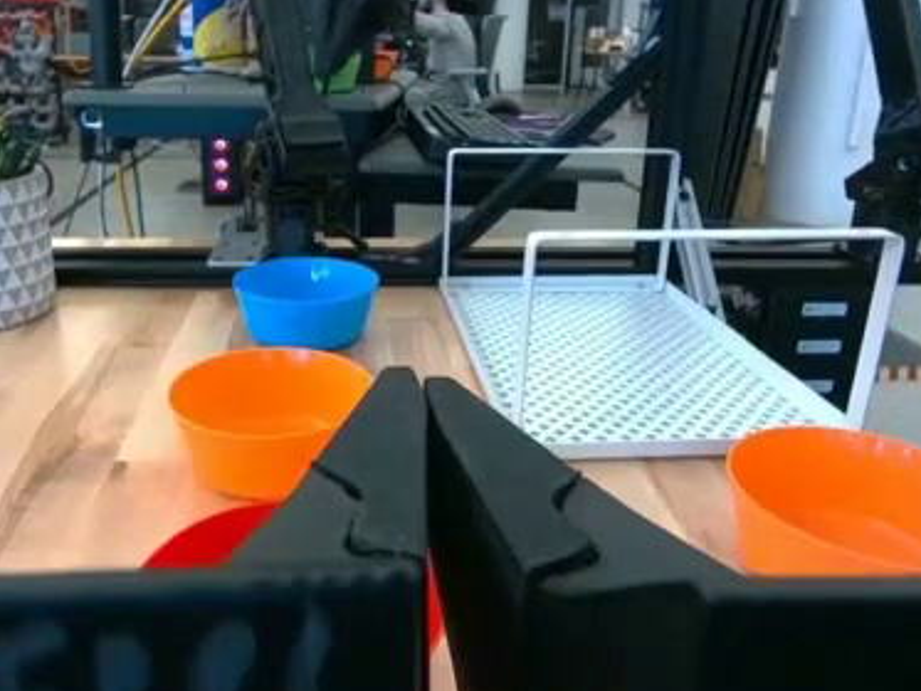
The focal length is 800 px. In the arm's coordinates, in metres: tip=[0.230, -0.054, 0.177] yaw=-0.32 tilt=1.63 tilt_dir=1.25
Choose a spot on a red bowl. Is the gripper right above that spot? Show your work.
Red bowl: at (206, 544)
Going straight down, the gripper lands: below the picture
Error right in the picture ≈ -0.071 m
Error up in the picture ≈ 0.185 m
Picture right, in the arm's axes = (cos(yaw), sin(yaw)) = (cos(-0.32), sin(-0.32)) = (0.949, -0.315)
Picture up, in the arm's axes = (-sin(yaw), cos(yaw)) = (0.315, 0.949)
Move = error right × picture right + error up × picture up = -0.071 × (0.949, -0.315) + 0.185 × (0.315, 0.949) = (-0.009, 0.198) m
Goal = tip + move = (0.230, -0.054) + (-0.009, 0.198) = (0.221, 0.144) m
Distance to move = √((-0.009)² + 0.198²) = 0.198 m
Lined up (within 0.02 m)? 0.198 ≥ 0.02, so no
